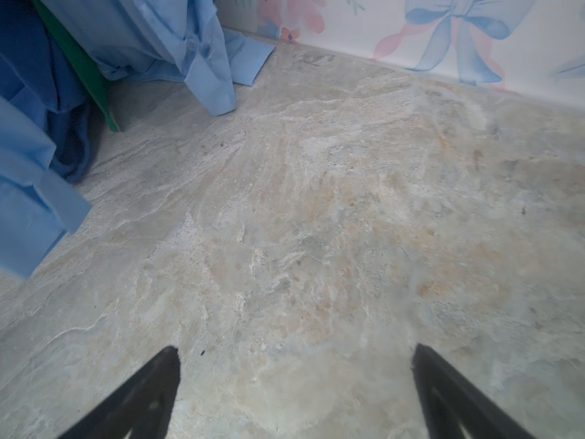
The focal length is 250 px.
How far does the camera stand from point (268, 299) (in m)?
0.272

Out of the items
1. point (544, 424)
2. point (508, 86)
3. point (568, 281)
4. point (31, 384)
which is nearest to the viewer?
point (544, 424)

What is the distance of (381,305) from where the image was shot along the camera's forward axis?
0.254 metres

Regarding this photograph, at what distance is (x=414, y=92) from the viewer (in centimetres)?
35.6

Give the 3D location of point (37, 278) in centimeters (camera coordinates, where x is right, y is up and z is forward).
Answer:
(-32.2, -7.0, 31.9)

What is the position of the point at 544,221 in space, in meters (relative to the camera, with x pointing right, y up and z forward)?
(0.277, -0.002, 0.263)

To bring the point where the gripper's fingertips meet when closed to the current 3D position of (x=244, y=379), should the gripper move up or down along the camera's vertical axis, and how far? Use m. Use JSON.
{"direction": "down", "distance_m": 0.098}

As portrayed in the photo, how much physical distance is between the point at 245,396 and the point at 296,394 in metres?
0.050

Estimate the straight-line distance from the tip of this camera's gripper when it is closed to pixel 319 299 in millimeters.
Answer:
175

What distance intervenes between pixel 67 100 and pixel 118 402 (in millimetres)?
445

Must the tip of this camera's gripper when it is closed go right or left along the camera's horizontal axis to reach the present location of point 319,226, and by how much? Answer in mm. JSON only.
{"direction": "right", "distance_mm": 30}

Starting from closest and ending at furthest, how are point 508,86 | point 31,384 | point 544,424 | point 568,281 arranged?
point 544,424 → point 568,281 → point 31,384 → point 508,86

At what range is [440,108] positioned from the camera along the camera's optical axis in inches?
13.35

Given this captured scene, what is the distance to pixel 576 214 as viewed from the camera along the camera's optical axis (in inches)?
10.30

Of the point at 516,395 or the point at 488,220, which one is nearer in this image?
the point at 516,395

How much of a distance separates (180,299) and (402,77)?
1.384ft

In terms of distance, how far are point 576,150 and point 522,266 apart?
0.547ft

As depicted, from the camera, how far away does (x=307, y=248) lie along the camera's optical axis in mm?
288

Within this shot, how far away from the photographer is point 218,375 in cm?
25.0

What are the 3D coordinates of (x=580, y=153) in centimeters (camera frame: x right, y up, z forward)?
(34.7, 7.4, 28.7)

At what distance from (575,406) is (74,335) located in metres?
0.493

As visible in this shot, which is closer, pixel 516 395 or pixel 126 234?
pixel 516 395

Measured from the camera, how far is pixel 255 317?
0.873ft

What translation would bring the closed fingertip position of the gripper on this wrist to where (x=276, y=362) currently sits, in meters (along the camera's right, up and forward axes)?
(-0.017, -0.084, 0.153)

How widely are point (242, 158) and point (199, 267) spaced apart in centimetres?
15.0

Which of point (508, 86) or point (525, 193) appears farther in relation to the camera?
point (508, 86)

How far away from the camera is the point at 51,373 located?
272mm
